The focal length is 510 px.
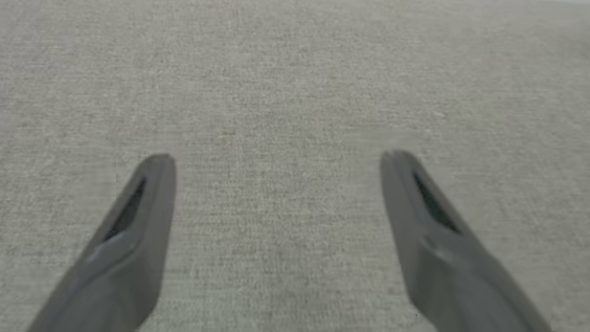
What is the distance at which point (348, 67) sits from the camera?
0.27 meters

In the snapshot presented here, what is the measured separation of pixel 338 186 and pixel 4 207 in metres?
0.12

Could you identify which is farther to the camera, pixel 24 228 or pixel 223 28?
pixel 223 28

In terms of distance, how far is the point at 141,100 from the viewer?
0.23 metres

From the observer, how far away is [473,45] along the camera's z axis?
298mm

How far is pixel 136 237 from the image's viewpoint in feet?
0.28

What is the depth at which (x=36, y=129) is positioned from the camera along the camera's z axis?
210mm

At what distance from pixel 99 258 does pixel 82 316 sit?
0.01m

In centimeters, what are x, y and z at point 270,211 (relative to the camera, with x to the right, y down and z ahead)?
(-0.9, 1.6, 19.1)

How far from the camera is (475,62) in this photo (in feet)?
0.93

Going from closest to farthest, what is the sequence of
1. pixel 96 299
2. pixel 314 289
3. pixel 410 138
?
pixel 96 299
pixel 314 289
pixel 410 138

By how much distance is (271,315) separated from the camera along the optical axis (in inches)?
6.47

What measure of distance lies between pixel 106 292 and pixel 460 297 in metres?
0.05

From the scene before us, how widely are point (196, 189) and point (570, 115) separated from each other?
18.1cm

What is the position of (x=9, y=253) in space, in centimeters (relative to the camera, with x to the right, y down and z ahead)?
(-9.2, 2.8, 16.9)

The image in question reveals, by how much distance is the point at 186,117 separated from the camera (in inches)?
8.76

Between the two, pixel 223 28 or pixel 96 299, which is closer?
pixel 96 299

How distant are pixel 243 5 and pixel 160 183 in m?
0.24

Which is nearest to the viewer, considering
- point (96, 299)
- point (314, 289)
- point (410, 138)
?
point (96, 299)

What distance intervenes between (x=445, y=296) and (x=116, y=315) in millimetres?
48

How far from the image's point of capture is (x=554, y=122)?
247mm

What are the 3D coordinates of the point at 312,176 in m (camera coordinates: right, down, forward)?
(0.006, 0.004, 0.205)

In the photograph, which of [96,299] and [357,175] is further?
[357,175]
